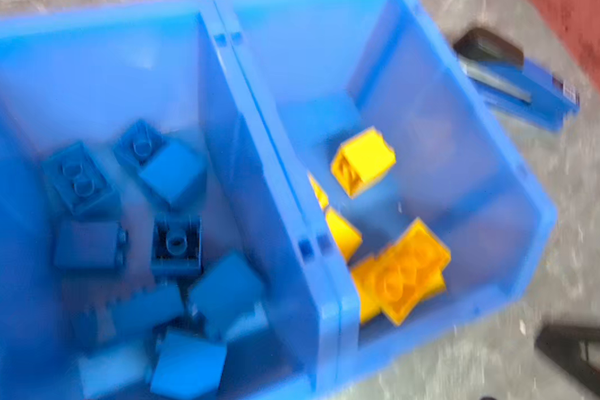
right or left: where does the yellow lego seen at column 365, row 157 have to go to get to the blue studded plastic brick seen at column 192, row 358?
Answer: Left
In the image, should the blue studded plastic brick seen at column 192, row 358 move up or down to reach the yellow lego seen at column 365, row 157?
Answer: Up
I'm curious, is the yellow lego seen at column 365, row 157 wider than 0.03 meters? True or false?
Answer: True
